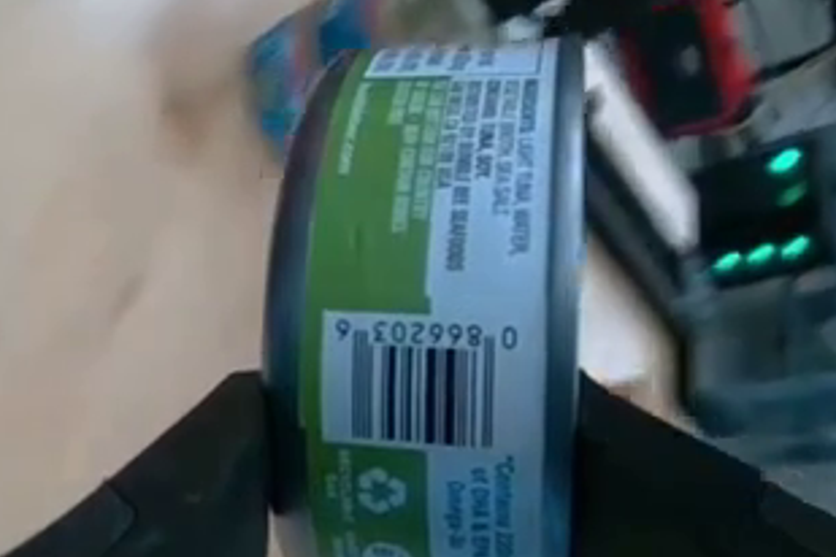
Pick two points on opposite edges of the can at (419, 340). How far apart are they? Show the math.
True span ≈ 3.3 cm
Opposite edges: (266, 337), (575, 345)
Apparent span = sqrt((575 - 266)^2 + (345 - 337)^2) = 309 px
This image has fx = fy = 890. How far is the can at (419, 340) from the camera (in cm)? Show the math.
Distance from the camera = focal length * true span / apparent span = 890 * 3.3 / 309 = 9.5 cm
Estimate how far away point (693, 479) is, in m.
0.07
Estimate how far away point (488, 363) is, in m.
0.09
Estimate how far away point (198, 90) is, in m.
0.39
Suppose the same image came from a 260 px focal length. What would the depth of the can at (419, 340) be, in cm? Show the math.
Distance from the camera = focal length * true span / apparent span = 260 * 3.3 / 309 = 2.8 cm
